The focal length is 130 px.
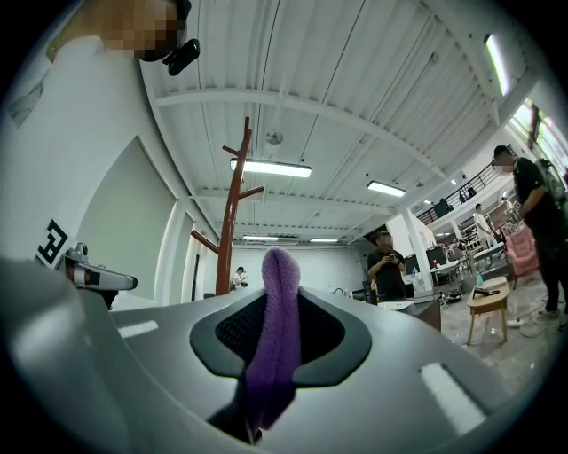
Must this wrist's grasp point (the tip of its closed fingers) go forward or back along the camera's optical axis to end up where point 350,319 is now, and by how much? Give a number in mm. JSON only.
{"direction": "back", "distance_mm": 48}

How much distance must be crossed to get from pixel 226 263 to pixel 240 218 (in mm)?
3671

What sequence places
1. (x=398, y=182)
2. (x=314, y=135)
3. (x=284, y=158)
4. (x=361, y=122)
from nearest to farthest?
(x=361, y=122) < (x=314, y=135) < (x=284, y=158) < (x=398, y=182)

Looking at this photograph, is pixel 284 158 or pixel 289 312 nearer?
pixel 289 312

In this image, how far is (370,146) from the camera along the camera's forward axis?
177.2cm

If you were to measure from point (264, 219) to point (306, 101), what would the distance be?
121.29 inches

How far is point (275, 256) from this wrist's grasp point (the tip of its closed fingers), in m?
0.028

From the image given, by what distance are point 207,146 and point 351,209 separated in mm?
3350

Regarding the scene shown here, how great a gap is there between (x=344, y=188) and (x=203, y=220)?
370.6 centimetres

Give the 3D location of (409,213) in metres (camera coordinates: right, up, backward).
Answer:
(3.619, 0.230, -3.039)

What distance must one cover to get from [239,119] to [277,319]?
1.995 metres

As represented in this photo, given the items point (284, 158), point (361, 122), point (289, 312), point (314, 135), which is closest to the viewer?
point (289, 312)

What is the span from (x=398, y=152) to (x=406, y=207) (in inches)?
80.59

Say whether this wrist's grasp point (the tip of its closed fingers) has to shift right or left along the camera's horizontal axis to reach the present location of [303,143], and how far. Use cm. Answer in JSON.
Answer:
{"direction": "right", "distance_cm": 27.2}

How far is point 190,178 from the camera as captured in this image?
2127mm

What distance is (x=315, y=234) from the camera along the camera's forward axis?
4.609m

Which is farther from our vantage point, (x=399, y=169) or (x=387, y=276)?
(x=399, y=169)

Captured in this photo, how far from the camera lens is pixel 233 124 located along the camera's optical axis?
1.464 meters

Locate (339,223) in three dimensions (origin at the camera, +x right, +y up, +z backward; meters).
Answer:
(1.870, -0.092, -4.379)

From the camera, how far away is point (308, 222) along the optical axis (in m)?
4.140

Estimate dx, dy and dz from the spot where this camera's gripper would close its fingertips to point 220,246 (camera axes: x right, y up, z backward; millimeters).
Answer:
(-154, -11, -205)

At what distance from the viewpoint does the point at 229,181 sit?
2422 millimetres

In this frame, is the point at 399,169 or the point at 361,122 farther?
the point at 399,169

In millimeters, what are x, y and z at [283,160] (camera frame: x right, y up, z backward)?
(-21, 981, -2058)

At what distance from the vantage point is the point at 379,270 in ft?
4.670

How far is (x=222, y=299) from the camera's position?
0.243 feet

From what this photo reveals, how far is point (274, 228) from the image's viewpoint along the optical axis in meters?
4.270
